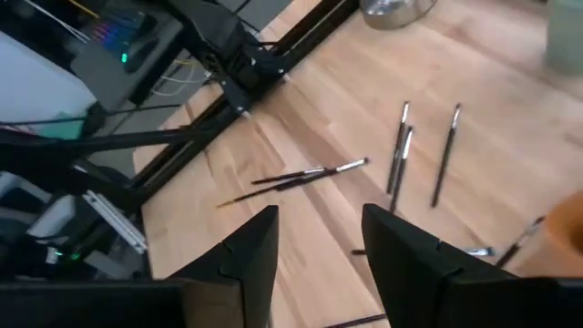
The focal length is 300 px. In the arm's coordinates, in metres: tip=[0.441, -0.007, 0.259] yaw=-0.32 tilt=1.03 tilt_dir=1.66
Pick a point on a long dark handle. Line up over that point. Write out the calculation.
Long dark handle: at (452, 130)
Spot straight below the gripper: (452, 294)
Offset right in the picture ≈ 0.047 m
Offset up in the picture ≈ 0.186 m
Picture right, in the arm's axes = (cos(yaw), sin(yaw)) = (cos(-0.32), sin(-0.32)) = (0.949, -0.315)
Picture up, in the arm's axes = (-sin(yaw), cos(yaw)) = (0.315, 0.949)
Move = offset right × picture right + offset up × picture up = 0.047 × (0.949, -0.315) + 0.186 × (0.315, 0.949) = (0.103, 0.162) m
New position = tip + move = (0.441, -0.007) + (0.103, 0.162) = (0.544, 0.155) m
Distance to move = √(0.103² + 0.162²) = 0.192 m
Lined up before moving (within 0.02 m)? 0.192 ≥ 0.02, so no
